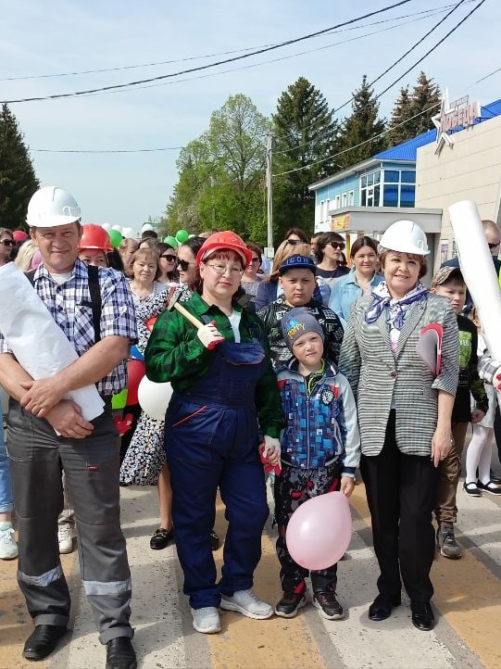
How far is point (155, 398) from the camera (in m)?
4.523
